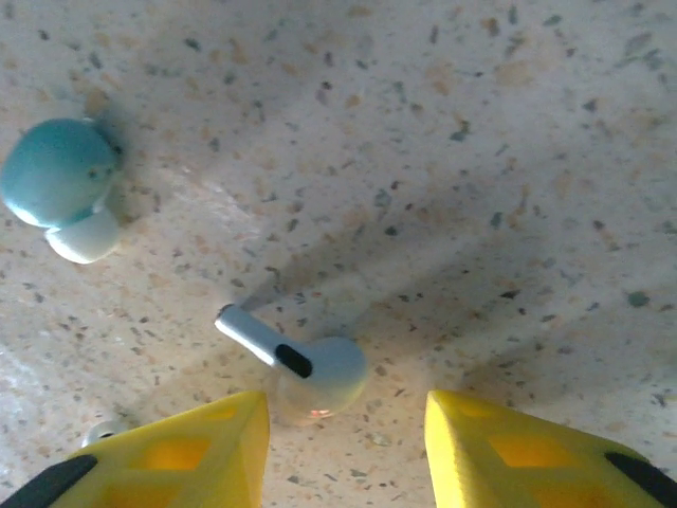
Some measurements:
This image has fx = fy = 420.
Q1. Gripper yanks the light blue earbud at 57,181 sideways, camera view: which way does it go, left or right?
A1. right

Q2. Measured horizontally, which is nearer the left border of the photo: the white stemmed earbud at 308,365 or the light blue earbud at 57,181?
A2. the light blue earbud

